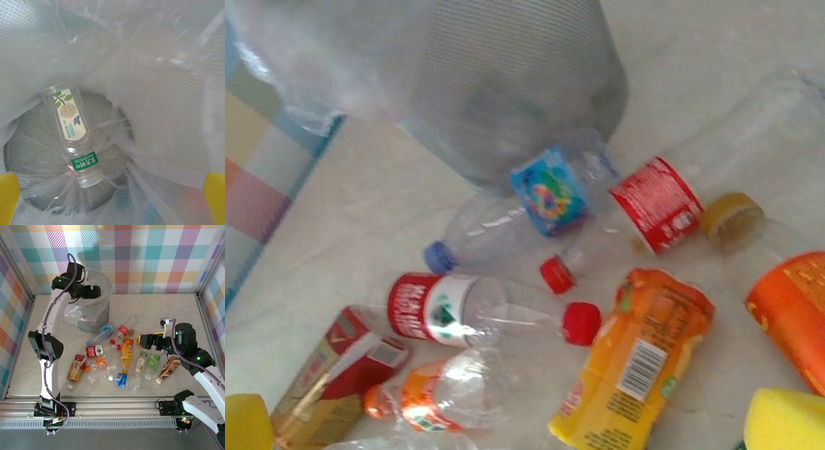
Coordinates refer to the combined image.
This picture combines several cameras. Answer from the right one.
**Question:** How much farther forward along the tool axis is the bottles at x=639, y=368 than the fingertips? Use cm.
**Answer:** 15.9 centimetres more.

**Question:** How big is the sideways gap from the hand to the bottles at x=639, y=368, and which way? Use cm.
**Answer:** About 8.4 centimetres right, I think.

